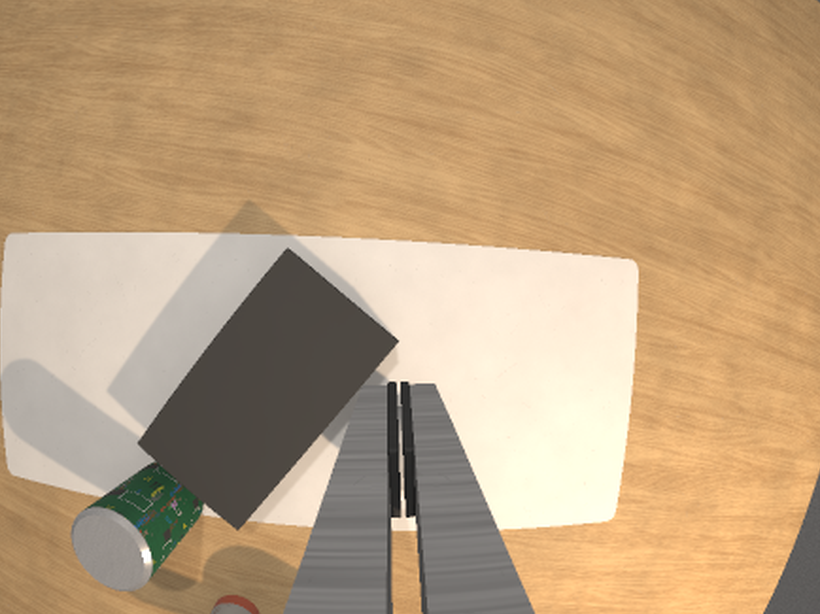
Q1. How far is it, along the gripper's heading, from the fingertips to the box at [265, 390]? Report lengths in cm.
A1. Around 20.2 cm.

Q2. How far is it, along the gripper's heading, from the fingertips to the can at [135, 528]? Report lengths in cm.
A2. Around 10.4 cm.

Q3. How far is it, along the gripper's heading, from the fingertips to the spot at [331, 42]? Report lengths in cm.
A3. Around 35.5 cm.

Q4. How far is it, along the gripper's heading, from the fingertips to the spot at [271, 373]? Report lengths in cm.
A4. Around 20.6 cm.

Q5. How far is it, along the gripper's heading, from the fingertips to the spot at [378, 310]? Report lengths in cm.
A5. Around 27.1 cm.

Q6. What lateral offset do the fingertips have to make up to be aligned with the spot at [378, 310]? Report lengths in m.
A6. Left: 0.011 m.

